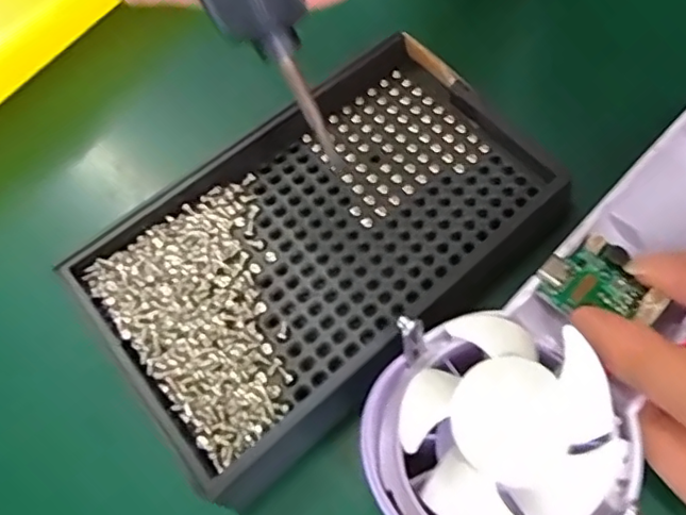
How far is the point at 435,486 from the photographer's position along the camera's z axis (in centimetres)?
13.9

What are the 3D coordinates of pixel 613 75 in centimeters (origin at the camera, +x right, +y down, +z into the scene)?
(13.4, -9.1, 28.5)

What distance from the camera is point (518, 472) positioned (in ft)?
0.426

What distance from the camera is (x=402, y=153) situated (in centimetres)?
21.3

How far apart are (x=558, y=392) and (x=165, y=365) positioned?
114mm

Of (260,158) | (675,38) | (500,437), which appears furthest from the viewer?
(675,38)

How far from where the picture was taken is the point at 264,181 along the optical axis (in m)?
0.221

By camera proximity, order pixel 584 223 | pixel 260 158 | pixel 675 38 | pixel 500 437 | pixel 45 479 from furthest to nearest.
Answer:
pixel 45 479
pixel 675 38
pixel 260 158
pixel 584 223
pixel 500 437

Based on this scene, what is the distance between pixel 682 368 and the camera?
12.9 centimetres

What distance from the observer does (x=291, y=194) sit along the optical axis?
0.710 ft

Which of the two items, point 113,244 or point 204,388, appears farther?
point 113,244

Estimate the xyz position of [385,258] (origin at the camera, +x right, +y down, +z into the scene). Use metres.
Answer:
(0.014, 0.000, 0.199)

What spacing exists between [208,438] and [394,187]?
0.091 m

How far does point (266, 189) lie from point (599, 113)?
0.175m

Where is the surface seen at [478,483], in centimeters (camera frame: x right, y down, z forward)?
(2.9, 4.7, 13.2)

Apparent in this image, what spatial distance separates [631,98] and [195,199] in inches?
8.18

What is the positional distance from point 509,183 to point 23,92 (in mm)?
203

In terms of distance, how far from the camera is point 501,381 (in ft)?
0.454

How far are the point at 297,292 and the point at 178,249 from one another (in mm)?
42

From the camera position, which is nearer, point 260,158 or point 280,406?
point 280,406

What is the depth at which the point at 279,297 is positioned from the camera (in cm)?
20.1

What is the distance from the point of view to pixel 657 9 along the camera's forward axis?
0.884 ft

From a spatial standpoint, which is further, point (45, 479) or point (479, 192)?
point (45, 479)
